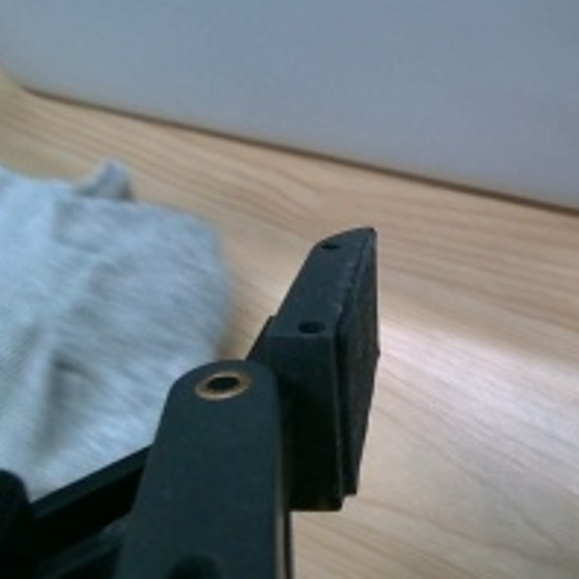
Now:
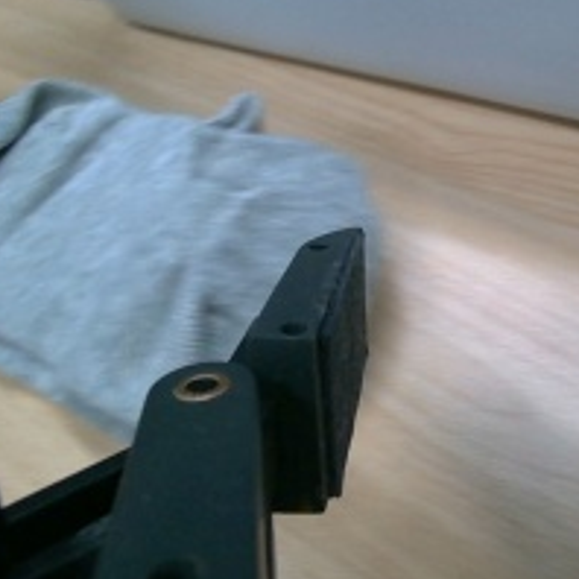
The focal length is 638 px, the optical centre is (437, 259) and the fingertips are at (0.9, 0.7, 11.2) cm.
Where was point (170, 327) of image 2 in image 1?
[23, 385]
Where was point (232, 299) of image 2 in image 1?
[84, 356]
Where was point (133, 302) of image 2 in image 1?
out of view
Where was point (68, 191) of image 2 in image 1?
out of view
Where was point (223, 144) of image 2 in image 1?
[82, 210]
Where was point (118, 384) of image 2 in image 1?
out of view
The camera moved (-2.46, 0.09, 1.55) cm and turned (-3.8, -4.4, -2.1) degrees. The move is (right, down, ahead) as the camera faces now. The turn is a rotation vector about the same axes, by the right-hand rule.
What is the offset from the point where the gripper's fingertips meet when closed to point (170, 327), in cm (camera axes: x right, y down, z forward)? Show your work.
Same point in image 1: (23, 385)
Lens distortion: small
Corrected for the turn = (23, 385) rotated by (3.8, 4.4, 2.1) degrees = (90, 323)
Shift in x = 90 - 170 = -80 px
Pixels from centre = 90 - 437 = -347 px
Depth = (focal length × move right - pixels from centre × move ahead) / shift = (638 × (-2.46) - (-347) × 1.55) / (-80) = (-1569.48 - (-537.85)) / (-80) = -1031.63 / (-80) = 12.9 cm
Right of the camera = (x - centre x) × depth / focal length = (170 - 437) × 12.9 / 638 = -5.4 cm
Down from the camera = (y - centre y) × depth / focal length = (327 - 259) × 12.9 / 638 = 1.4 cm
From the fingertips = (right, down, depth) - fingertips = (-5.4, 1.4, 12.9) - (0.9, 0.7, 11.2) = (-6.3, 0.7, 1.7) cm
Is that point where the fingertips would close? no
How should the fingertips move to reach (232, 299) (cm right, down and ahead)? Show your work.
Same point in image 1: (84, 356)
Lens distortion: small
Corrected for the turn = (84, 356) rotated by (3.8, 4.4, 2.1) degrees = (145, 299)
Shift in x = 145 - 232 = -87 px
Pixels from centre = 145 - 437 = -292 px
Depth = (focal length × move right - pixels from centre × move ahead) / shift = (638 × (-2.46) - (-292) × 1.55) / (-87) = (-1569.48 - (-452.6)) / (-87) = -1116.88 / (-87) = 12.8 cm
Right of the camera = (x - centre x) × depth / focal length = (232 - 437) × 12.8 / 638 = -4.1 cm
Down from the camera = (y - centre y) × depth / focal length = (299 - 259) × 12.8 / 638 = 0.8 cm
From the fingertips = (right, down, depth) - fingertips = (-4.1, 0.8, 12.8) - (0.9, 0.7, 11.2) = (-5.0, 0.1, 1.6) cm
Is that point where the fingertips would close? no
